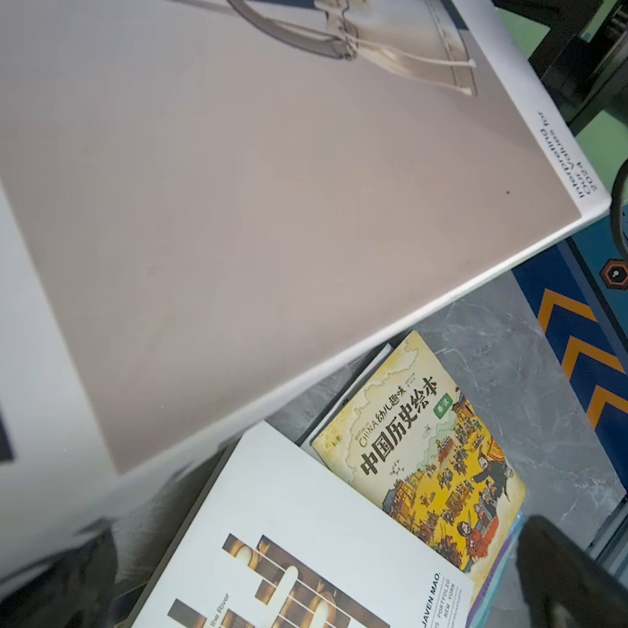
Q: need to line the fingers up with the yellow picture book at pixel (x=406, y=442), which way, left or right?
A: Right.
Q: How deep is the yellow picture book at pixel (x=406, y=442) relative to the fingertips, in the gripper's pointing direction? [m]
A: Approx. 0.290 m.
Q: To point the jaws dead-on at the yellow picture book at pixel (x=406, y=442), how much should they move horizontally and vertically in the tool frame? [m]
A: Right 0.096 m; down 0.252 m.
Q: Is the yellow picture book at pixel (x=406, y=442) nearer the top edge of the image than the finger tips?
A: Yes.
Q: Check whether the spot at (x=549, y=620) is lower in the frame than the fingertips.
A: Yes.
